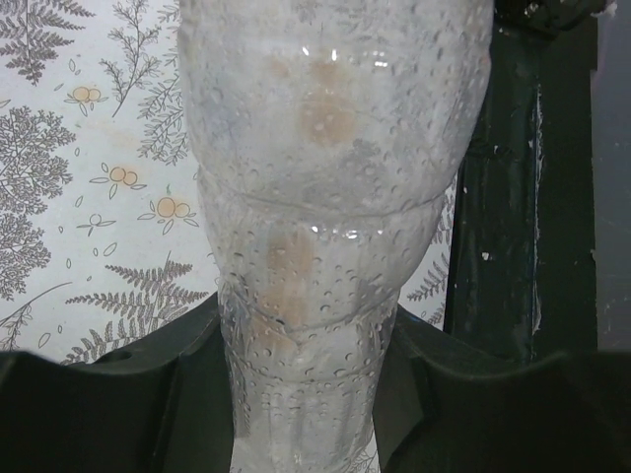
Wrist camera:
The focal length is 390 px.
A string stretched from the spot at pixel x=415, y=74 to the spot at pixel x=19, y=133 would measure 26 centimeters.
Of the spot at pixel x=316, y=412 and the spot at pixel x=19, y=133, the shallower in depth is the spot at pixel x=316, y=412.
The distance between the camera and the spot at pixel x=415, y=74 comes out to 6 centimeters.
From the viewpoint, the spot at pixel x=464, y=128 is farther than the spot at pixel x=34, y=416 by approximately 4 centimeters.
Between the spot at pixel x=238, y=364 and the spot at pixel x=66, y=132, the more distant from the lens is the spot at pixel x=66, y=132.
The spot at pixel x=66, y=132 and the spot at pixel x=34, y=416 are 25 centimeters apart.
